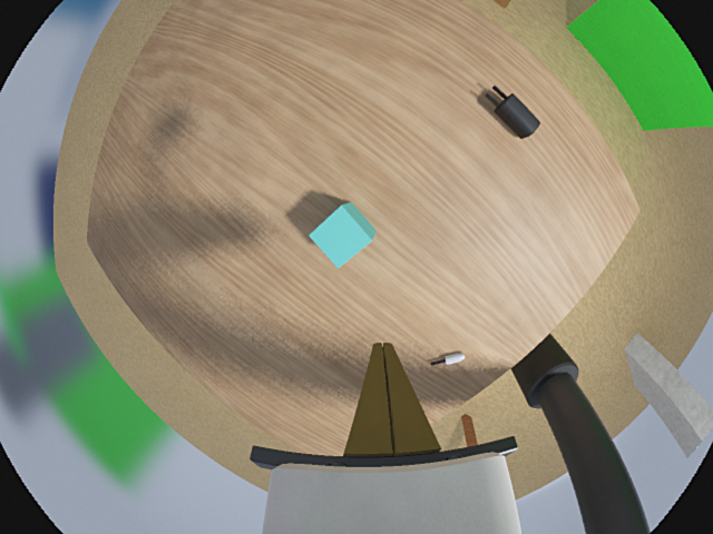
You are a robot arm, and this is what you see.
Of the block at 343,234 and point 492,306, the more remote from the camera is point 492,306.
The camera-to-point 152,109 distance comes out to 22.0 centimeters.
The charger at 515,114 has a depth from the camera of 15.3 centimeters.
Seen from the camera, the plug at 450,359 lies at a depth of 25.4 centimeters.
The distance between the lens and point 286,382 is 31.6 centimeters.
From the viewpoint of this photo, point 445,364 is 26.8 centimeters away.
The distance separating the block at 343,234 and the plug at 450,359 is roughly 18.7 centimeters.
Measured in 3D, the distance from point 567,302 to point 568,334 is 154.2 centimeters.
